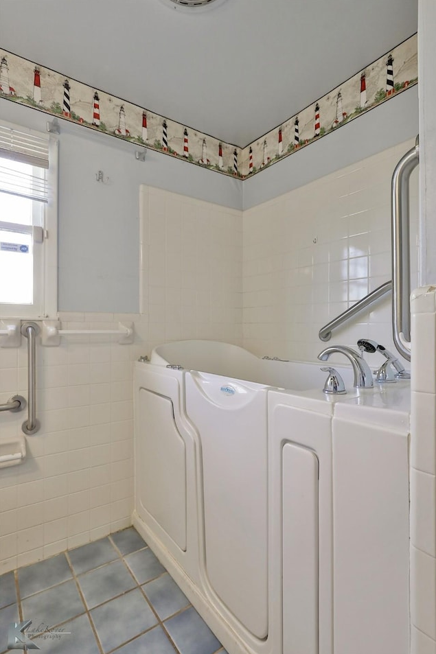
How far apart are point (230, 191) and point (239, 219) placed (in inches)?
8.3

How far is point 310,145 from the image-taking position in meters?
2.02

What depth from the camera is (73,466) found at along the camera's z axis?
1.75m

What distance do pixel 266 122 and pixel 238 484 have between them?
7.14 feet

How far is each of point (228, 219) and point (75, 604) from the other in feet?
7.53

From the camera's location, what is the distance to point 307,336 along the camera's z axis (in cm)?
202

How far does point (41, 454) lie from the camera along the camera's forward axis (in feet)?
5.44

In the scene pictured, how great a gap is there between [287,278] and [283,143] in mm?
901

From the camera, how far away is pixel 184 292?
2186 mm

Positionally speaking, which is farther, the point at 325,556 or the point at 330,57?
the point at 330,57

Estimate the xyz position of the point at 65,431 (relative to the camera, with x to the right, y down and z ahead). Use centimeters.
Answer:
(-80, 55, 173)

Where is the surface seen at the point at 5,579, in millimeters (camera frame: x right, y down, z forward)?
(-963, 1144, 1496)

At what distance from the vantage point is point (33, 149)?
5.49ft

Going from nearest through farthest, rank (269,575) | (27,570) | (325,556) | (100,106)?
(325,556) → (269,575) → (27,570) → (100,106)

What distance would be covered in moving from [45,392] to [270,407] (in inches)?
49.0

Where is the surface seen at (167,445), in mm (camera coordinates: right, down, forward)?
(-236, 560, 1558)

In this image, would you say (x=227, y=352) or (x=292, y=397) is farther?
(x=227, y=352)

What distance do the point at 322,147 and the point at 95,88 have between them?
134 centimetres

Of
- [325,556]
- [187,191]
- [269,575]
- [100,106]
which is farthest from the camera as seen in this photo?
[187,191]

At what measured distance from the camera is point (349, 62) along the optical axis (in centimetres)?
168

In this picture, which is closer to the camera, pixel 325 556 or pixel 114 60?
pixel 325 556

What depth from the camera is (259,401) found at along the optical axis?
1024mm

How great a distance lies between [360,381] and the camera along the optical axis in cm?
102
